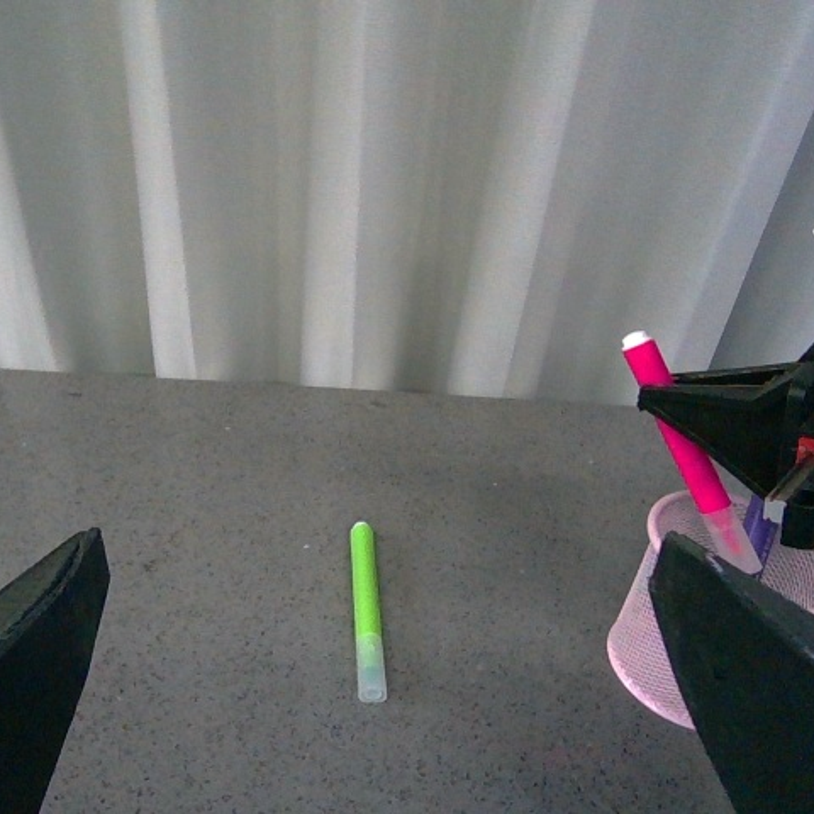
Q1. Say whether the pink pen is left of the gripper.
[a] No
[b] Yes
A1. [a]

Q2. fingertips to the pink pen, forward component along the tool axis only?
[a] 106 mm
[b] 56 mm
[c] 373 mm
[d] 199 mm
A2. [d]

